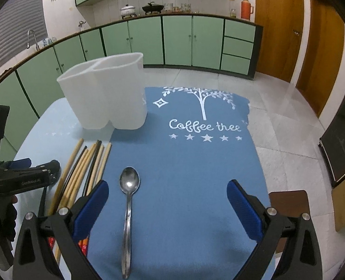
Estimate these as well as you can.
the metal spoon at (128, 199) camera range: 16.8 centimeters
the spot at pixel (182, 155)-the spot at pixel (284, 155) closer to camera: the spot at pixel (182, 155)
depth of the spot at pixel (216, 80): 149.3 centimeters
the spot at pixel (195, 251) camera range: 12.8 centimeters
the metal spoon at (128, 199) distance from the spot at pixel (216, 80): 162.5 centimeters
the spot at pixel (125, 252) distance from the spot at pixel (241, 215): 13.5 centimeters
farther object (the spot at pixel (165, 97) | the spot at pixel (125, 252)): the spot at pixel (165, 97)
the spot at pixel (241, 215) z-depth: 8.0 centimeters
